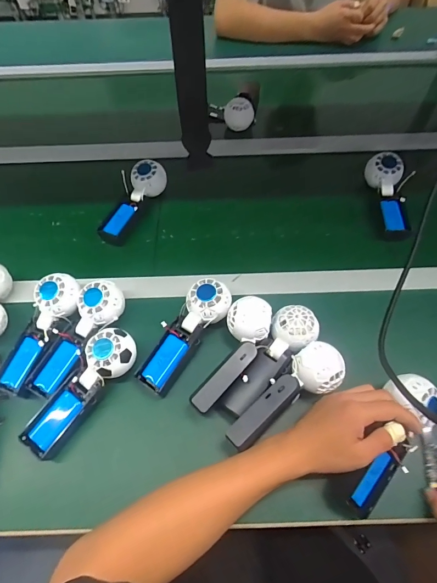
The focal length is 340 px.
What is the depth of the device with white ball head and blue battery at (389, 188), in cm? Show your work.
Edges: (375, 154), (406, 235)
Real size ≈ 15.6 cm
Size in pixels = √((406 - 375)² + (235 - 154)²) = 87 px
Depth = focal length × real size / size in pixels = 340 × 15.6 / 87 = 61.0 cm
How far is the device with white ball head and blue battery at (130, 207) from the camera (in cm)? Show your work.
Edges: (158, 162), (99, 236)
Real size ≈ 17.2 cm
Size in pixels = √((158 - 99)² + (236 - 162)²) = 95 px
Depth = focal length × real size / size in pixels = 340 × 17.2 / 95 = 61.6 cm
